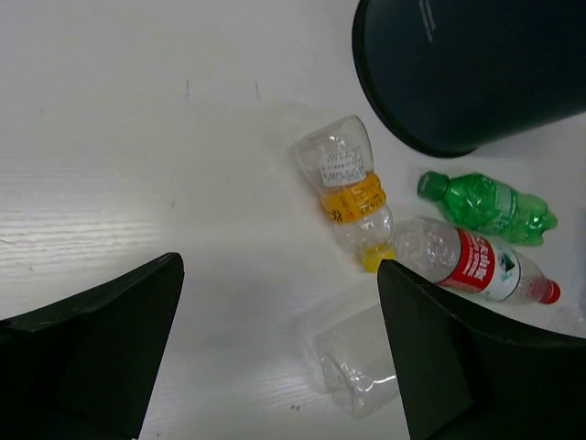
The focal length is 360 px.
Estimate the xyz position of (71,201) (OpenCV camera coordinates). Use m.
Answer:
(-0.166, -0.017, 0.267)

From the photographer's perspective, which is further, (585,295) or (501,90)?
(585,295)

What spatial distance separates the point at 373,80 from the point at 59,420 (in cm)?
38.1

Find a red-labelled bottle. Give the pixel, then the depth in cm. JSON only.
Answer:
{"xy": [476, 266], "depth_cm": 34.7}

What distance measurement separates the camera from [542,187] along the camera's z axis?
499mm

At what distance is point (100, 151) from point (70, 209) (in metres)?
0.05

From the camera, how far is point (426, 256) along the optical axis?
1.121 ft

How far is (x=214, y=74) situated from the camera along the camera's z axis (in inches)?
12.63

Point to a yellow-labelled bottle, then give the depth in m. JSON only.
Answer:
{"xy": [352, 196], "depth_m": 0.308}

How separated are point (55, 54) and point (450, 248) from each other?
0.37 m

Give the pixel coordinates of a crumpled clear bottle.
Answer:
(357, 368)

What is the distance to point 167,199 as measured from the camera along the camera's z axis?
0.29 m

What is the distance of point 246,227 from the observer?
0.32 metres

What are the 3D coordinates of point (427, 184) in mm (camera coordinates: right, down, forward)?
(146, -42, 391)

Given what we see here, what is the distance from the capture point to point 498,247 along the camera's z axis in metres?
0.37

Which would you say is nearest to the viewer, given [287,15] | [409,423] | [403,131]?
[409,423]

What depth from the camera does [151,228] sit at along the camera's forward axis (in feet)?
0.94

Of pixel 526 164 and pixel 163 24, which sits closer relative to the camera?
pixel 163 24

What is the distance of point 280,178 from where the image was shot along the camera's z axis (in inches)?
13.31

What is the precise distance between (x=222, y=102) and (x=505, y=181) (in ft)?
1.24
